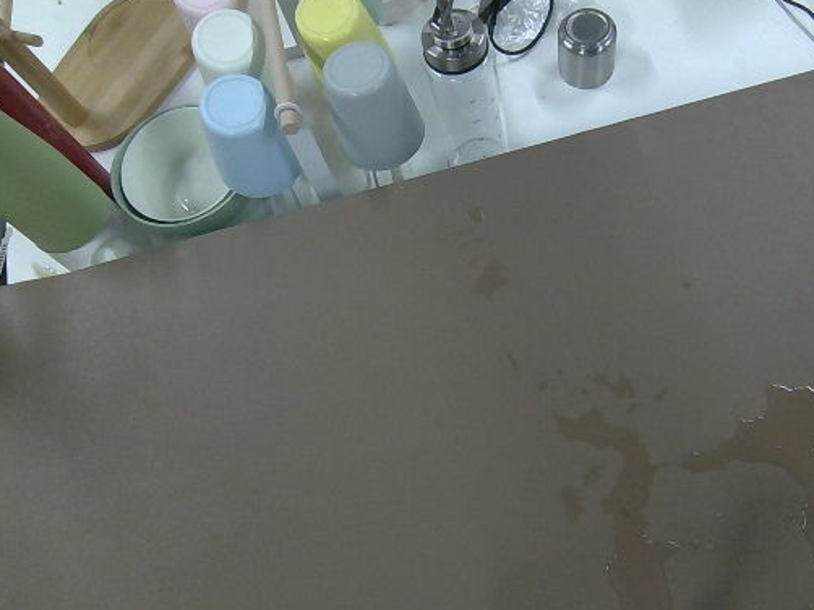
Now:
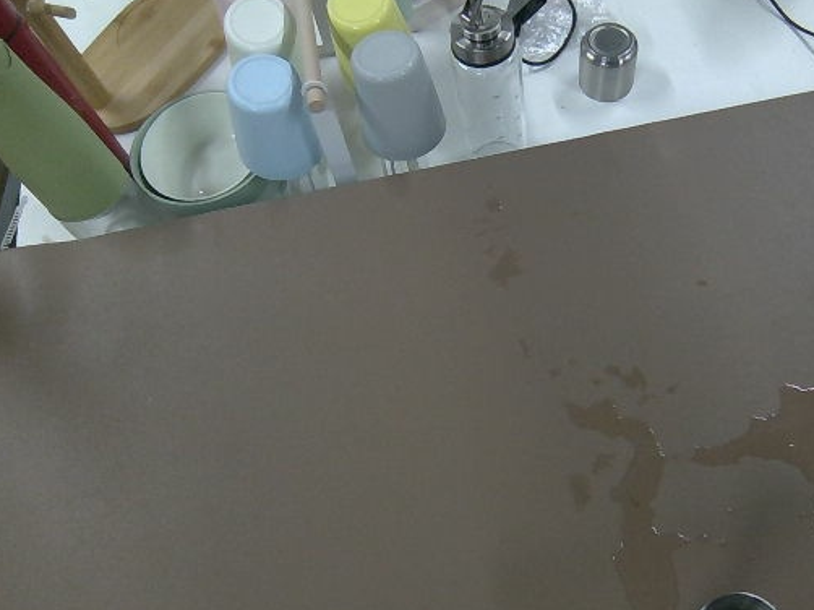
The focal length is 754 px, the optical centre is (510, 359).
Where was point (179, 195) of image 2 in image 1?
[163, 215]
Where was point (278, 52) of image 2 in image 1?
[249, 70]
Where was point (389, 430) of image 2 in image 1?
[384, 452]
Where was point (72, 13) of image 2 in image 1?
[39, 41]
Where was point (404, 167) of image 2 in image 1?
[386, 178]
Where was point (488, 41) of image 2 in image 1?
[461, 48]
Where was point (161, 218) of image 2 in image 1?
[146, 244]
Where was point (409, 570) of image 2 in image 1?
[410, 590]
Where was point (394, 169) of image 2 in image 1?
[376, 179]
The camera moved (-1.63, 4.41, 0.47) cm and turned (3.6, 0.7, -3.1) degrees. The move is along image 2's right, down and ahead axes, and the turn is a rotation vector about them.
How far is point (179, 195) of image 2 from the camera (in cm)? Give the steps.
Same point in image 1: (163, 215)
Lens distortion: small
With the camera's turn undone = (163, 215) rotated by (-3.6, -0.7, 3.1) degrees = (163, 244)
Disparity in y = 244 - 195 = 49 px
Pixels from centre = 244 - 359 = -115 px
Depth = (focal length * move down - pixels from centre * move ahead) / disparity = (754 * 4.41 - (-115) * 0.47) / 49 = (3325.14 - (-54.05)) / 49 = 3379.19 / 49 = 69.0 cm
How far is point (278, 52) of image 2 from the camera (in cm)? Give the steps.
Same point in image 1: (249, 70)
Lens distortion: small
With the camera's turn undone = (249, 70) rotated by (-3.6, -0.7, 3.1) degrees = (259, 108)
Disparity in y = 108 - 52 = 56 px
Pixels from centre = 108 - 359 = -251 px
Depth = (focal length * move down - pixels from centre * move ahead) / disparity = (754 * 4.41 - (-251) * 0.47) / 56 = (3325.14 - (-117.97)) / 56 = 3443.11 / 56 = 61.5 cm
